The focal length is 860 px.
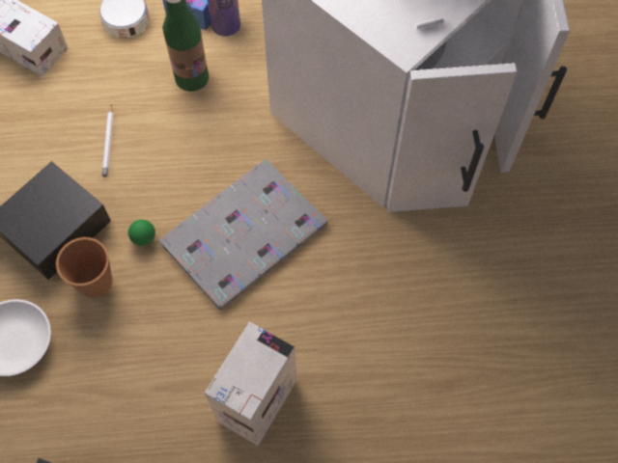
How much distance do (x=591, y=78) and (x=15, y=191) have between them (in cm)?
99.6

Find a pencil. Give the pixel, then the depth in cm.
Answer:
[107,143], 143.6 cm

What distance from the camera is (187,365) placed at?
1284 mm

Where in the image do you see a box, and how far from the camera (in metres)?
(49, 217), 1.322 metres

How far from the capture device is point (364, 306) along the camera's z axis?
1.323 m

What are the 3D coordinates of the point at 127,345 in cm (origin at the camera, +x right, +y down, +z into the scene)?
(-27.3, 17.2, 129.7)

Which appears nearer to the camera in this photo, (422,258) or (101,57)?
(422,258)

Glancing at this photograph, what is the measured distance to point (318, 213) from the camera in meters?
1.374

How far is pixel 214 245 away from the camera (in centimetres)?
135.1

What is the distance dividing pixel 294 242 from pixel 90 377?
370mm

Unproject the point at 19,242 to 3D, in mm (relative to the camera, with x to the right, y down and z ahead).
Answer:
(-438, 17, 1304)

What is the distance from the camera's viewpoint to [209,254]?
1.345 metres

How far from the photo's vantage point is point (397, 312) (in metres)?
1.319

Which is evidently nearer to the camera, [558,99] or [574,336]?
[574,336]

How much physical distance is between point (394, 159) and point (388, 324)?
0.252 m

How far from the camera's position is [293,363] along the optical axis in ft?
3.841

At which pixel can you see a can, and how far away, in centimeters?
(125,17), 151.4 centimeters

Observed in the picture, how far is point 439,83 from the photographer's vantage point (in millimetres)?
1067

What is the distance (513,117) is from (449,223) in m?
0.194

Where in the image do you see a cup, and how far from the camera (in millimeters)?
(85, 266), 1339 millimeters

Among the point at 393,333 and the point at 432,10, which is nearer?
the point at 432,10
